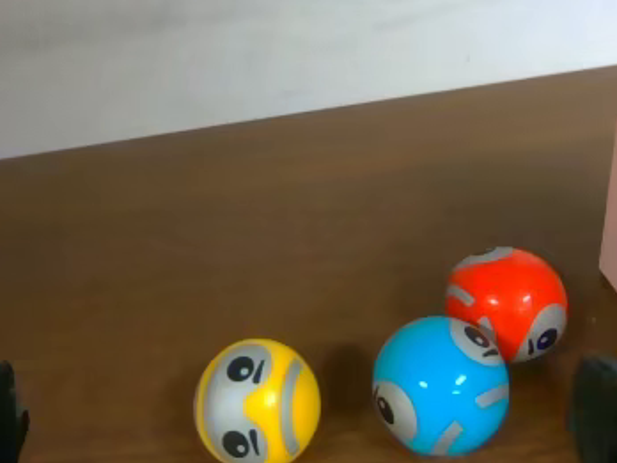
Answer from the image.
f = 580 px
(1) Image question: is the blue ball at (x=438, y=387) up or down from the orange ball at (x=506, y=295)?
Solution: down
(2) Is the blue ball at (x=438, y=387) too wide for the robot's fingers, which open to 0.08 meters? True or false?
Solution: False.
